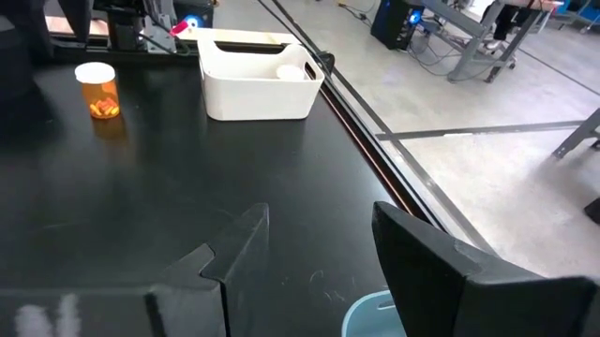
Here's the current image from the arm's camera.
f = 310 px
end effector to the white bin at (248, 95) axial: 38.1 cm.
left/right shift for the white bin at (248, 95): Left: 8.6 cm.
